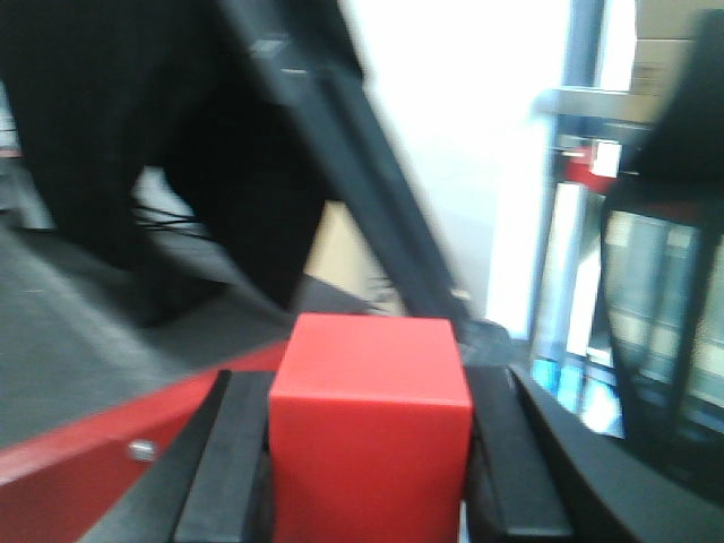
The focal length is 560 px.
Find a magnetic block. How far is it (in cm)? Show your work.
Location: (370, 406)
Endpoints: (269, 428), (470, 428)
Size in the image = 470 − 269 = 201 px
Actual size ≈ 3.1 cm
Distance = focal length × actual size / size in the image = 560 × 3.1 / 201 = 8.6 cm
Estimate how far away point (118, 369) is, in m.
0.547
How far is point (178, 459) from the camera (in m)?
0.082
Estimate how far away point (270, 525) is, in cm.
8.8
